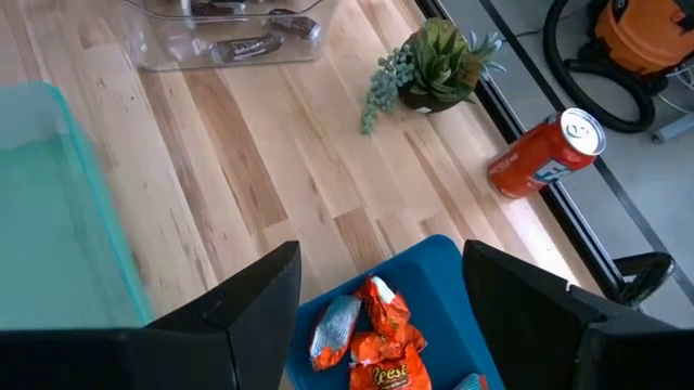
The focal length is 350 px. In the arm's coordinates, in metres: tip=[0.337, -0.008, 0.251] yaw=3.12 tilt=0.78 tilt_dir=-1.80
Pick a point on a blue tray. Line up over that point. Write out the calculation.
Blue tray: at (423, 271)
Where the gripper would land: (312, 313)
Gap right in the image ~ 0.121 m
Gap up in the image ~ 0.048 m
Image right, in the arm's axes = (cos(yaw), sin(yaw)) = (cos(3.12), sin(3.12)) = (-1.000, 0.022)
Image up, in the arm's axes = (-sin(yaw), cos(yaw)) = (-0.022, -1.000)
Move = gap right * image right + gap up * image up = 0.121 * (-1.000, 0.022) + 0.048 * (-0.022, -1.000) = (-0.122, -0.045) m
New position = tip + move = (0.337, -0.008) + (-0.122, -0.045) = (0.215, -0.053) m
Length of the move = sqrt((-0.122)**2 + (-0.045)**2) = 0.130 m
Lined up before the move (within 0.02 m)? 0.130 >= 0.02, so no
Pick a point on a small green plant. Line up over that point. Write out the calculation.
Small green plant: at (435, 66)
Where the gripper would land: (312, 313)
Gap right in the image ~ 0.111 m
Gap up in the image ~ 0.249 m
Image right, in the arm's axes = (cos(yaw), sin(yaw)) = (cos(3.12), sin(3.12)) = (-1.000, 0.022)
Image up, in the arm's axes = (-sin(yaw), cos(yaw)) = (-0.022, -1.000)
Move = gap right * image right + gap up * image up = 0.111 * (-1.000, 0.022) + 0.249 * (-0.022, -1.000) = (-0.116, -0.247) m
New position = tip + move = (0.337, -0.008) + (-0.116, -0.247) = (0.221, -0.255) m
Length of the move = sqrt((-0.116)**2 + (-0.247)**2) = 0.273 m
Lined up before the move (within 0.02 m)? 0.273 >= 0.02, so no
